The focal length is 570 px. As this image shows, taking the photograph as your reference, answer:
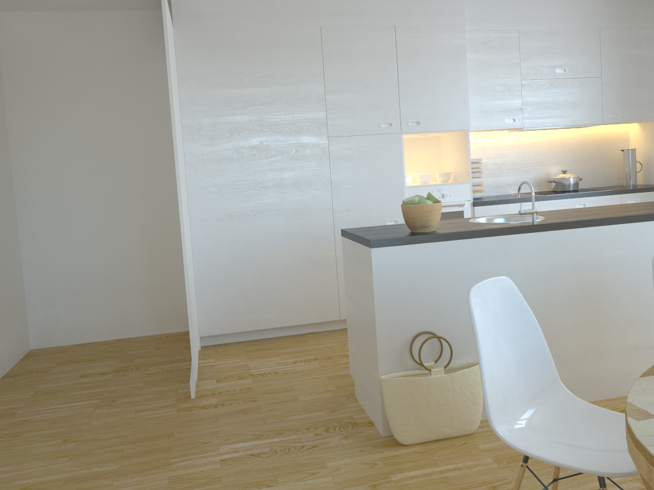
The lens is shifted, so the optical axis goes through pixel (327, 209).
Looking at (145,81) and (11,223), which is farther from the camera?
(145,81)

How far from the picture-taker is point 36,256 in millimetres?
4572

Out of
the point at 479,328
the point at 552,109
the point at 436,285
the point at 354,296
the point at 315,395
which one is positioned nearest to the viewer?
the point at 479,328

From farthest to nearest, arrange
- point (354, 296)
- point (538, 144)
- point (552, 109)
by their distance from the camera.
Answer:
1. point (538, 144)
2. point (552, 109)
3. point (354, 296)

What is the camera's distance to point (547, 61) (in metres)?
4.98

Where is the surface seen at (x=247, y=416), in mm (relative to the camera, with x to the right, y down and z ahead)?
(-427, 1113, 3038)

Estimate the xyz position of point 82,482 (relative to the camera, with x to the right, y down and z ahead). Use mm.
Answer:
(-1067, 1195, 2469)

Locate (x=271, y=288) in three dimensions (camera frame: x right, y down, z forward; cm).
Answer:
(-43, 61, 437)

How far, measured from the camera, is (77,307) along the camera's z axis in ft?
15.3

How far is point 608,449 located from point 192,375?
2478 mm

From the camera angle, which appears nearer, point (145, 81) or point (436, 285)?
point (436, 285)

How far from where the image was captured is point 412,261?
269 cm

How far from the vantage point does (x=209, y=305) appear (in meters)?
4.28

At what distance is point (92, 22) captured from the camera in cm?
457

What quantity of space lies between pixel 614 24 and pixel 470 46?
1421 mm

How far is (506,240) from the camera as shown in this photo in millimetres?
2787

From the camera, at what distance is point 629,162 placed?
5.39 metres

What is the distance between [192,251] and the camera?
4234 millimetres

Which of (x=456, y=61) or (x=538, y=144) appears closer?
(x=456, y=61)

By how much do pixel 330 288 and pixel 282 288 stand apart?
38 cm

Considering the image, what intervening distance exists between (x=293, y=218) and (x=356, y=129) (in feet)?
2.83

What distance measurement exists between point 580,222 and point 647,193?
8.79 ft

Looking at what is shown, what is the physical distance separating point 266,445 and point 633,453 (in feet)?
6.32
